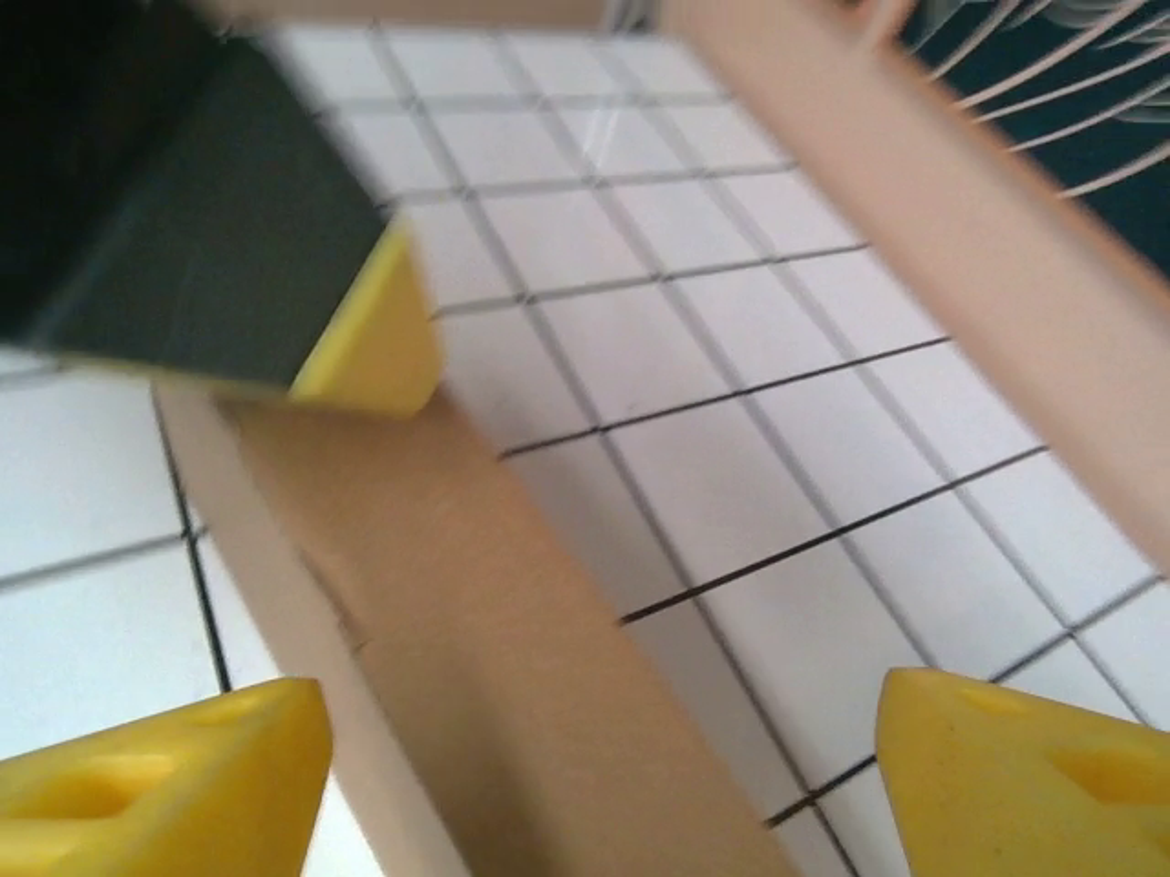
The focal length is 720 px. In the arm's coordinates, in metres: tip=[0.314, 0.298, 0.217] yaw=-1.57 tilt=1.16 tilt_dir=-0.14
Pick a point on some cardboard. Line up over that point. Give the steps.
Cardboard: at (562, 766)
Spot straight below the gripper: (534, 785)
Gap right in the picture ~ 0.005 m
Gap up in the picture ~ 0.003 m
Picture right, in the arm's axes = (cos(yaw), sin(yaw)) = (cos(-1.57), sin(-1.57)) = (0.001, -1.000)
Picture up, in the arm's axes = (-sin(yaw), cos(yaw)) = (1.000, 0.001)
Move = gap right * picture right + gap up * picture up = 0.005 * (0.001, -1.000) + 0.003 * (1.000, 0.001) = (0.003, -0.005) m
New position = tip + move = (0.314, 0.298) + (0.003, -0.005) = (0.317, 0.293) m
Distance to move = sqrt(0.003**2 + (-0.005)**2) = 0.006 m
Already lined up (within 0.02 m)? 0.006 < 0.02, so yes
